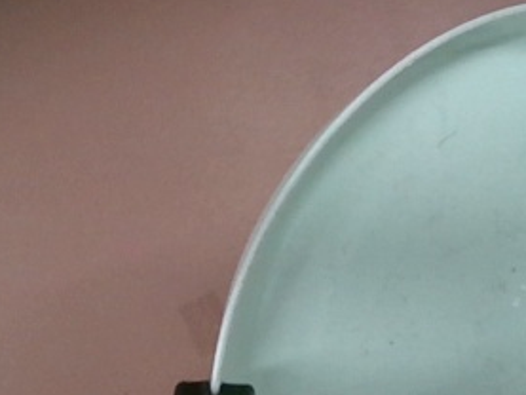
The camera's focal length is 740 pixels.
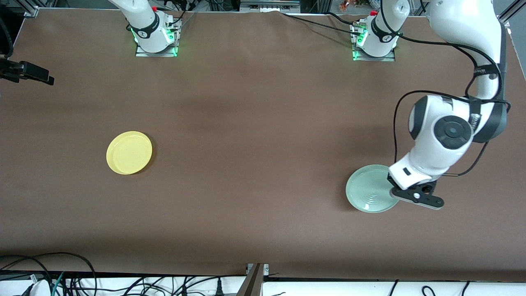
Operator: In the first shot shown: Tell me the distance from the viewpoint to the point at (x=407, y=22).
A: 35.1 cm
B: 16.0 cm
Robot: A
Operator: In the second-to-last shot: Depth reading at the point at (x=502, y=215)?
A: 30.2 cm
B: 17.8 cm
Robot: B
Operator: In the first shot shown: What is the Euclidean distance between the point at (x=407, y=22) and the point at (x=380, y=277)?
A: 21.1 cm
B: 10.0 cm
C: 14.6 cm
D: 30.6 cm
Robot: A
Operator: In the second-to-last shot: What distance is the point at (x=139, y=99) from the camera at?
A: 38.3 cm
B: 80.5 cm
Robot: A
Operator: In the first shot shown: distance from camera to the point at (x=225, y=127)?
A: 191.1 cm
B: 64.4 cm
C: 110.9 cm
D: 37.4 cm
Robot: D
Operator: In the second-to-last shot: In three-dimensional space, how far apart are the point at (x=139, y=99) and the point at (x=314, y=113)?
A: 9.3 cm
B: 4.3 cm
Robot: A
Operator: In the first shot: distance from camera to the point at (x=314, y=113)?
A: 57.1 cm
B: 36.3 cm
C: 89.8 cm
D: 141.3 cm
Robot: B
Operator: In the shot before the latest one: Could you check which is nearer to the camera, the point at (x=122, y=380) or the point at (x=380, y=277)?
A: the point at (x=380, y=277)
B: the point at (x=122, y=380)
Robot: A
